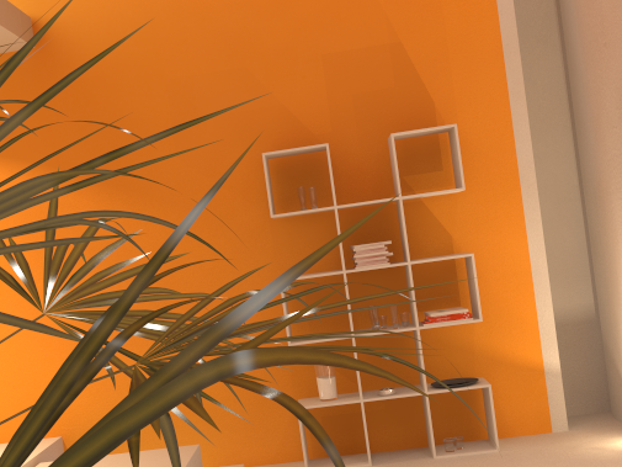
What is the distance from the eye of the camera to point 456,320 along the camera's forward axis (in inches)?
265

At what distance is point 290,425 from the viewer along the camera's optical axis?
7.15 meters

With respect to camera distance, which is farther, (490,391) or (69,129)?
(69,129)

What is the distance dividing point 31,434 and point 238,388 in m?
6.08

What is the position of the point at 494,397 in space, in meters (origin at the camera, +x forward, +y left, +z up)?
(7.13, -1.17, -1.05)

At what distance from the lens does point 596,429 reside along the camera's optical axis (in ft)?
23.2

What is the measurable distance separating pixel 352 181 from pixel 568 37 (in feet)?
5.43

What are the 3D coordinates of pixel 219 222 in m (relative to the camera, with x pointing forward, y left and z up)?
(7.16, 0.60, 0.07)

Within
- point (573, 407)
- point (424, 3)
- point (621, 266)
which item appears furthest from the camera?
point (573, 407)

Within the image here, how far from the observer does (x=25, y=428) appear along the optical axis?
45.0 inches

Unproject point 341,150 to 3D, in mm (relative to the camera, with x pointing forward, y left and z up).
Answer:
(7150, -192, 529)

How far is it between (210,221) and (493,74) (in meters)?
2.02

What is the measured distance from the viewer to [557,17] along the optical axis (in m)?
7.63

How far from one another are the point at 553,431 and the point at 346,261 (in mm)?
1701

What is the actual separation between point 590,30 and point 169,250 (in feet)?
19.6

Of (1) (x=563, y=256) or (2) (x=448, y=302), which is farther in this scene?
(1) (x=563, y=256)

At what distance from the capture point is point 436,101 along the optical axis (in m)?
7.14

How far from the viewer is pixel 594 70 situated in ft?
22.2

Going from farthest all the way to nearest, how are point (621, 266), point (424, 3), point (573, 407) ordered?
1. point (573, 407)
2. point (424, 3)
3. point (621, 266)

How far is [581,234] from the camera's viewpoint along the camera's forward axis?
7.62 m

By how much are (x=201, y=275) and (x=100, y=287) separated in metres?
4.34

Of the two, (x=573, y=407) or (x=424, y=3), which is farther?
(x=573, y=407)

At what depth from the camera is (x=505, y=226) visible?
23.4ft
